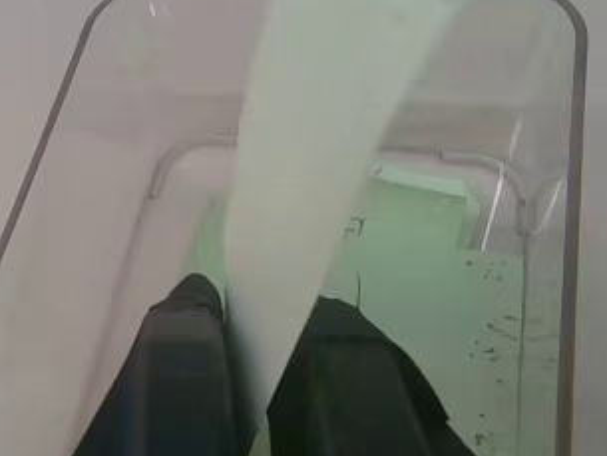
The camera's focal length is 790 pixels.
From the viewpoint of this photo, pixel (526, 174) is 8 inches away.
From the viewpoint of this photo, pixel (227, 337) is 3 inches away.
From the viewpoint of this photo, pixel (357, 397) is 3 inches away.
